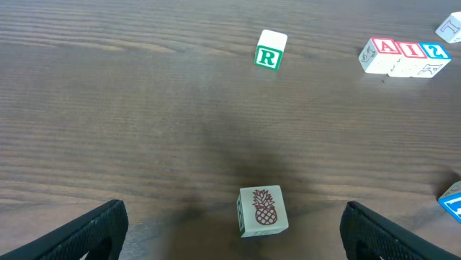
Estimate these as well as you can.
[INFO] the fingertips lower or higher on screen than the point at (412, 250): higher
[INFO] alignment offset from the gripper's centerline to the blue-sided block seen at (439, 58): 241 millimeters right, then 29 millimeters up
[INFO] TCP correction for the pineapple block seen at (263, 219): 21 millimeters right, then 50 millimeters down
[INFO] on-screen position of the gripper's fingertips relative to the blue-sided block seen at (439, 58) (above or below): below
